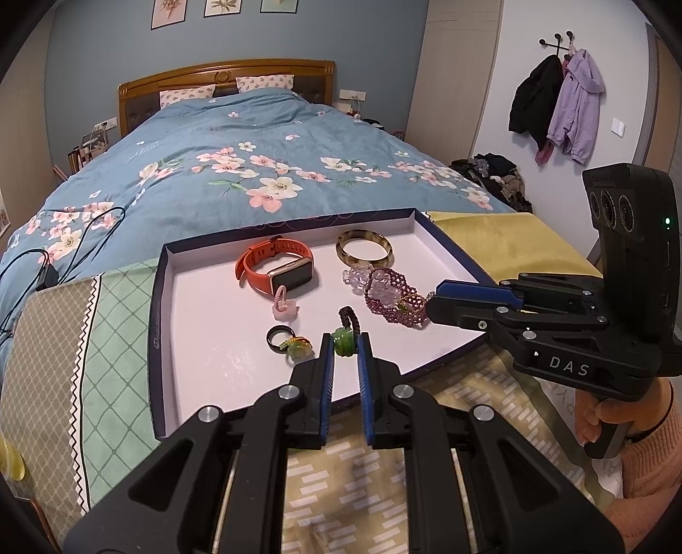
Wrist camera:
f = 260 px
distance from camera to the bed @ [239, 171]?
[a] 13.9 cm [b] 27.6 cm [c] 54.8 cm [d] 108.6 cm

[c] 54.8 cm

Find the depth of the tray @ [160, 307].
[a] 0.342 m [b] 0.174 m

[b] 0.174 m

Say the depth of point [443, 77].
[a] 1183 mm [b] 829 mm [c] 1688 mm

[c] 1688 mm

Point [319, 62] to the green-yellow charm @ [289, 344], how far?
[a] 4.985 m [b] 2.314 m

[b] 2.314 m

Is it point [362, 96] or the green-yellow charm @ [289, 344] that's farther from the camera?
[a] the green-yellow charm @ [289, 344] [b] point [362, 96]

[b] point [362, 96]

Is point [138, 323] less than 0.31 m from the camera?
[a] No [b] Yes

[b] Yes

